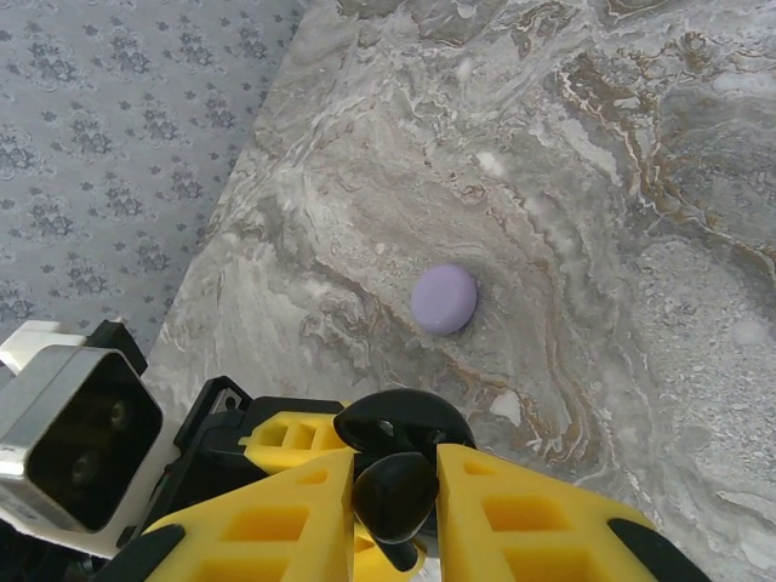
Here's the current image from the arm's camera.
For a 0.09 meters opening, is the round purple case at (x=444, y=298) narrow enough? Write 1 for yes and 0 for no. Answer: 1
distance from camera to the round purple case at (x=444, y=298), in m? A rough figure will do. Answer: 0.32 meters
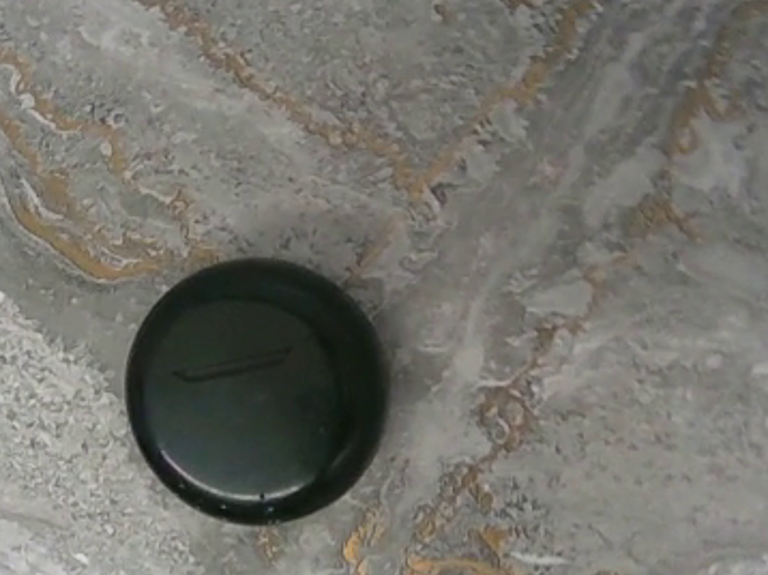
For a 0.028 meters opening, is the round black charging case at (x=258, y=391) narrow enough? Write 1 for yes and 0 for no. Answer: 0
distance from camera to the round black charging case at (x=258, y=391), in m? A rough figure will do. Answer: 0.15 meters
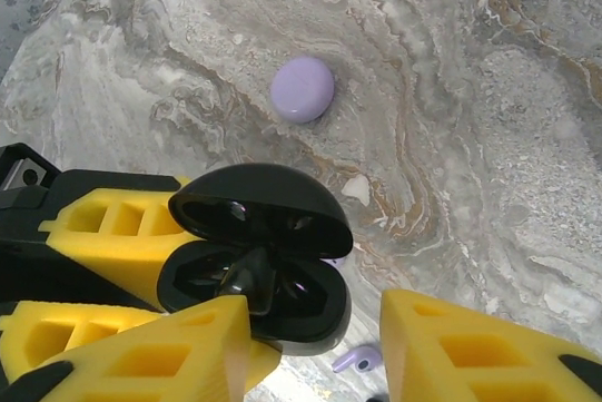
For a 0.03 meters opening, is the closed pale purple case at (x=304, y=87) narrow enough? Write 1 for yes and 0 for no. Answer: 0
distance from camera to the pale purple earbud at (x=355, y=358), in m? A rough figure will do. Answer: 0.26 meters
